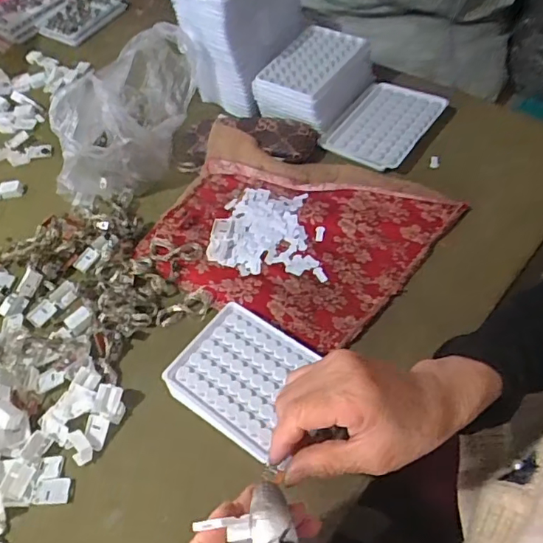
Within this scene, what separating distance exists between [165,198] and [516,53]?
1420mm

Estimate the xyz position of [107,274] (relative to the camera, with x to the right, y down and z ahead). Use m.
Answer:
(-0.175, 0.003, 0.567)

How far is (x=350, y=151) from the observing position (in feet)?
2.06

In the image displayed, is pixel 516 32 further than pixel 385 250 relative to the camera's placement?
Yes

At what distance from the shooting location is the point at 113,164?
60.4cm

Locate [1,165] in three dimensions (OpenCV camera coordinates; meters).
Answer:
(-0.363, -0.143, 0.718)

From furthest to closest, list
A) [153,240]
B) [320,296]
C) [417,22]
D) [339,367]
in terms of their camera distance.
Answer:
[417,22]
[153,240]
[320,296]
[339,367]

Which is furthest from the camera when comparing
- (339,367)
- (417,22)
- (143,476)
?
(417,22)

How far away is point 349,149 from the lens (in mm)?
631

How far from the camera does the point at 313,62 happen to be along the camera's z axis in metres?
0.65

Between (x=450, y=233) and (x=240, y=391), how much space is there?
0.27m

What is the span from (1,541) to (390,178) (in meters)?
0.50

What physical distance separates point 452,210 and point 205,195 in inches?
10.84

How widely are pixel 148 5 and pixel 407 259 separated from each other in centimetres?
70.8

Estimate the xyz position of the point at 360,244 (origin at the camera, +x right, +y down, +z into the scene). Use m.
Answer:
(0.091, -0.028, 0.545)

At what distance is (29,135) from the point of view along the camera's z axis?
748 millimetres

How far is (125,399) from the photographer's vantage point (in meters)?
0.49

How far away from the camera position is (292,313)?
0.51 meters

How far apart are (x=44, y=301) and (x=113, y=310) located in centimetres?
9.8

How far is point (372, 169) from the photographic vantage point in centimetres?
60.4

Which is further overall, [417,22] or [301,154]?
[417,22]

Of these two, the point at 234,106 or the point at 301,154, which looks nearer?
the point at 301,154

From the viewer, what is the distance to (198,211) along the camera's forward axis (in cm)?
60.9
